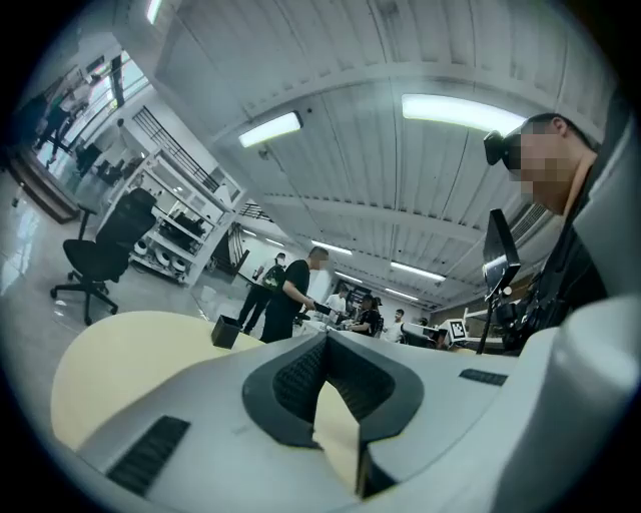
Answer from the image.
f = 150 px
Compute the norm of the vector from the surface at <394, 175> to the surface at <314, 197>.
About 169 cm
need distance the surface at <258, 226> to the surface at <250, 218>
About 91 cm
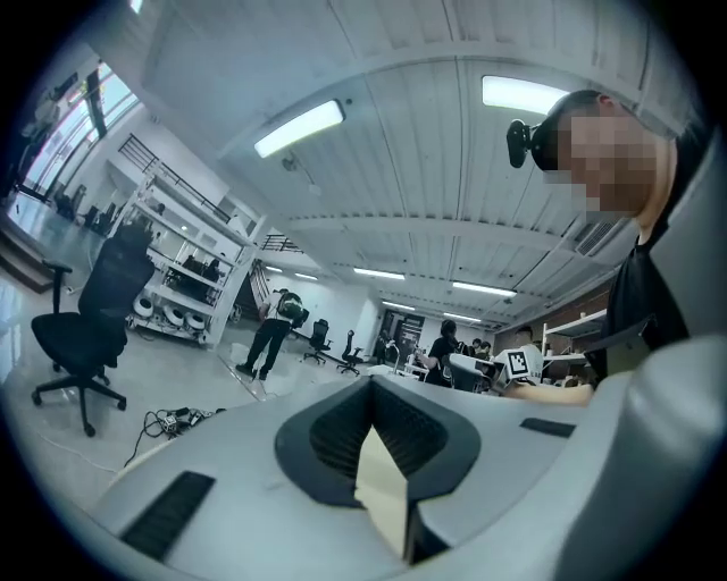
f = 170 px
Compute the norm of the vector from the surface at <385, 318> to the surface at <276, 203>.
About 428 cm
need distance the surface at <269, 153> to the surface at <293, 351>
About 442 cm
